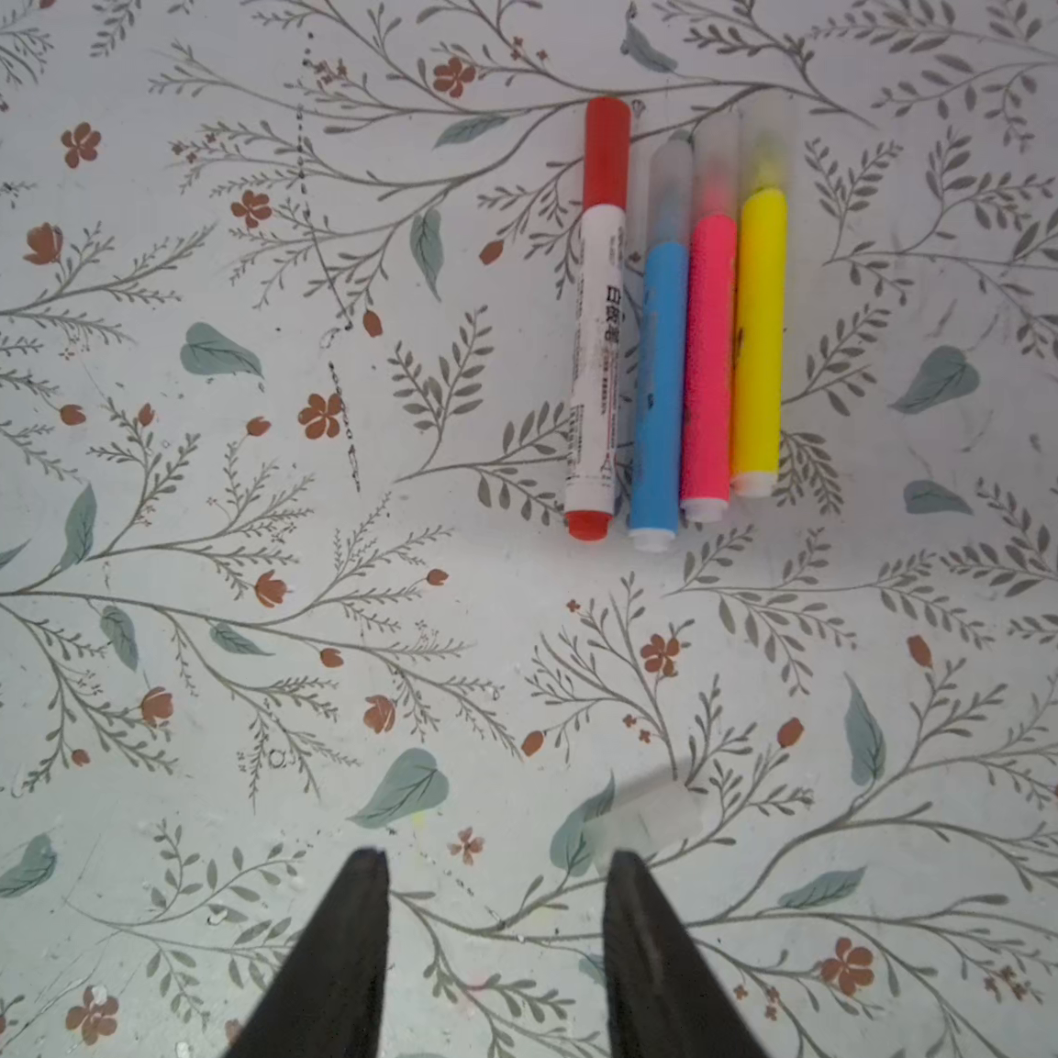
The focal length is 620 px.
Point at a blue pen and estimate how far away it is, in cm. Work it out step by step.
Position in the image: (670, 166)
Opposite edges: (653, 552), (670, 138)
Apparent span = sqrt((670 - 653)**2 + (552 - 138)**2) = 414 px
True span ~ 14.4 cm
Distance = focal length * true span / apparent span = 620 * 14.4 / 414 = 21.6 cm
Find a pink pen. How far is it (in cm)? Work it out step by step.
Position in the image: (718, 135)
Opposite edges: (704, 522), (719, 114)
Apparent span = sqrt((719 - 704)**2 + (522 - 114)**2) = 408 px
True span ~ 14.3 cm
Distance = focal length * true span / apparent span = 620 * 14.3 / 408 = 21.7 cm
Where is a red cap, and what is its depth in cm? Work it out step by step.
Position in the image: (608, 112)
Opposite edges: (605, 203), (609, 97)
Apparent span = sqrt((609 - 605)**2 + (203 - 97)**2) = 106 px
True span ~ 3.6 cm
Distance = focal length * true span / apparent span = 620 * 3.6 / 106 = 21.1 cm
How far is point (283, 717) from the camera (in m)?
0.21
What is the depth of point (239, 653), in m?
0.21
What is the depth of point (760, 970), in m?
0.20
